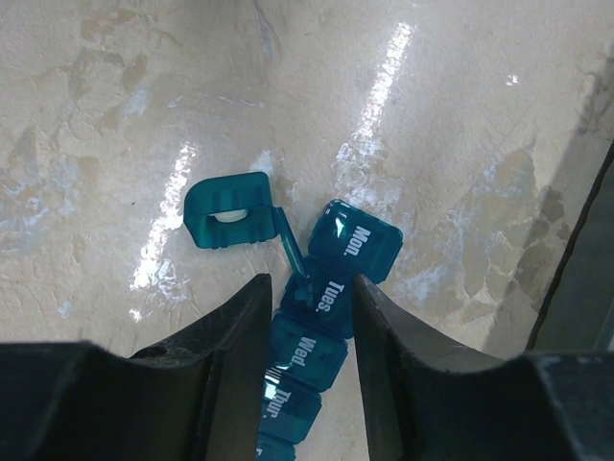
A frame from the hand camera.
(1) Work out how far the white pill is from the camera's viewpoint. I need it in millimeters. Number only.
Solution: 175
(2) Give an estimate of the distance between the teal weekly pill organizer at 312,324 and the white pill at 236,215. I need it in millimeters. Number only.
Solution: 61
